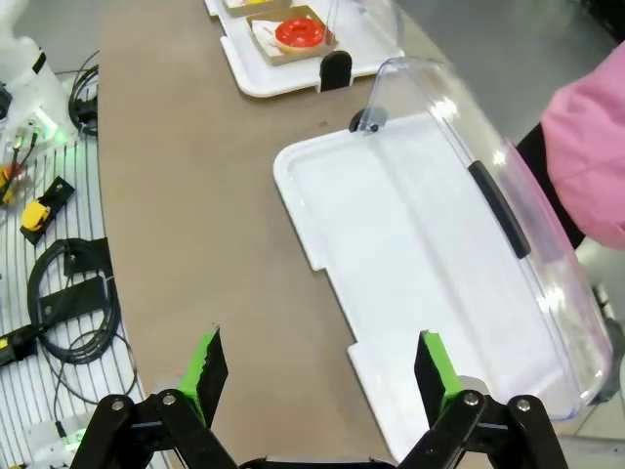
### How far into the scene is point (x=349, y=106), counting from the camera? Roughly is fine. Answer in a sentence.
Along the camera's viewing axis, point (x=349, y=106) is 58 centimetres out.

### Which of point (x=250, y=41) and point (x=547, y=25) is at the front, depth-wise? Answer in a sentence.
In this photo, of point (x=250, y=41) and point (x=547, y=25), the one closer to the camera is point (x=250, y=41).

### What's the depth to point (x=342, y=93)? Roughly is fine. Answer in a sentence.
In camera coordinates, point (x=342, y=93) has a depth of 58 centimetres.

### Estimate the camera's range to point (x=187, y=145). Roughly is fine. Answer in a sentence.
The z-distance from the camera to point (x=187, y=145) is 53 centimetres.

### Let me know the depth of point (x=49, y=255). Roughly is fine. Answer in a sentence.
From the viewpoint of this photo, point (x=49, y=255) is 58 centimetres away.

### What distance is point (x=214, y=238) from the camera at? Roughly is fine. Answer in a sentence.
The camera's distance to point (x=214, y=238) comes out to 49 centimetres.

